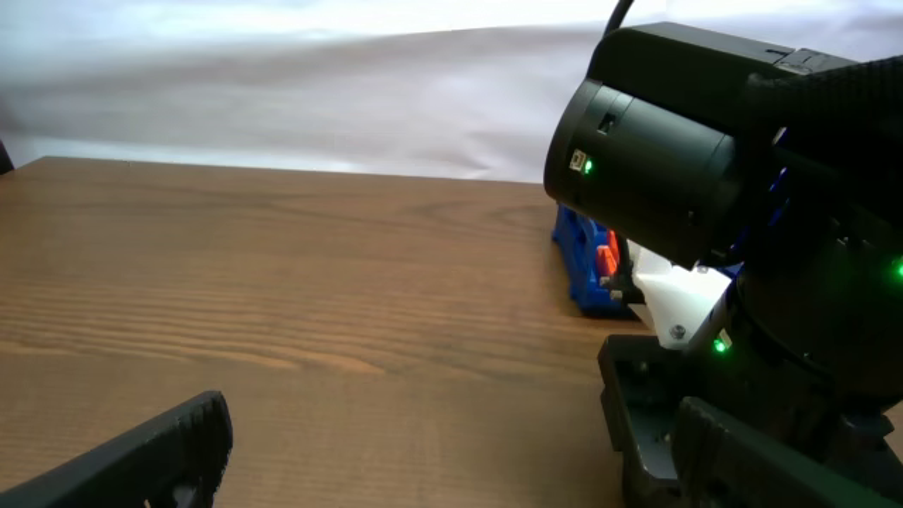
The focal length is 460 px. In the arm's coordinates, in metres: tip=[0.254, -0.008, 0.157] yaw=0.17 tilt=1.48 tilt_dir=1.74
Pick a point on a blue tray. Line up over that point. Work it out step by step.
Blue tray: pixel (576, 260)
Spot straight below the gripper: below the picture
Gap right in the picture ~ 0.116 m
Gap up in the picture ~ 0.284 m
Picture right, in the arm's axes = (cos(yaw), sin(yaw)) = (cos(0.17), sin(0.17)) = (0.986, 0.169)
Picture up, in the arm's axes = (-sin(yaw), cos(yaw)) = (-0.169, 0.986)
Move = gap right * picture right + gap up * picture up = 0.116 * (0.986, 0.169) + 0.284 * (-0.169, 0.986) = (0.066, 0.300) m
Goal = tip + move = (0.254, -0.008) + (0.066, 0.300) = (0.320, 0.292) m
Distance to move = sqrt(0.066**2 + 0.300**2) = 0.307 m
Lined up before the move (within 0.02 m)? 0.307 >= 0.02, so no
